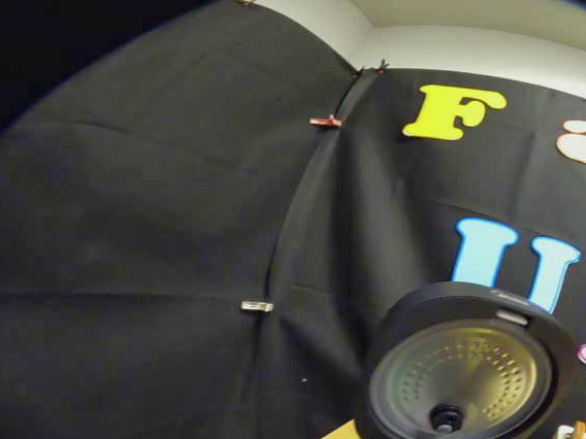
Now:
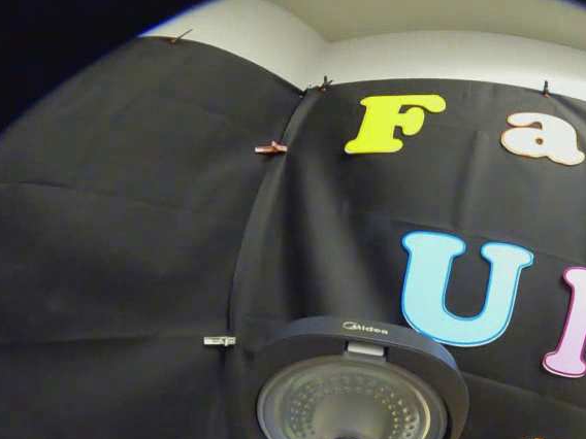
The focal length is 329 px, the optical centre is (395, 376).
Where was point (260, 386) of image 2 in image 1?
[388, 347]
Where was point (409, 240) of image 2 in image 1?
[463, 225]
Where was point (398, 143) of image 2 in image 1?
[458, 133]
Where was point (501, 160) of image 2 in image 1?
[555, 162]
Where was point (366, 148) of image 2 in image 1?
[426, 133]
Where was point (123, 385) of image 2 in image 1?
[152, 348]
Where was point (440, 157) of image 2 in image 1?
[497, 151]
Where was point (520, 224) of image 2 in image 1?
[569, 223]
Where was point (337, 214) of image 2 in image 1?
[392, 193]
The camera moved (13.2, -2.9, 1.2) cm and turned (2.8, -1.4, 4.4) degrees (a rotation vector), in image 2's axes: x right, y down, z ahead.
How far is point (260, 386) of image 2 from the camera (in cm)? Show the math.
Same point in image 1: (388, 347)
Lens distortion: too large to triangulate
Estimated depth ≈ 30.3 cm
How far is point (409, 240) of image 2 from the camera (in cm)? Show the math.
Same point in image 1: (463, 225)
Lens distortion: too large to triangulate
Estimated depth ≈ 78.1 cm
